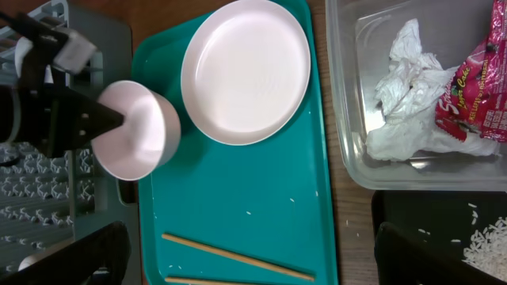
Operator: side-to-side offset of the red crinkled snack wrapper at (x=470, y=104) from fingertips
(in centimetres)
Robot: right 17
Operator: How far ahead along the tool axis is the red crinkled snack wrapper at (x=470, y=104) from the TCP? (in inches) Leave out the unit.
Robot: 5
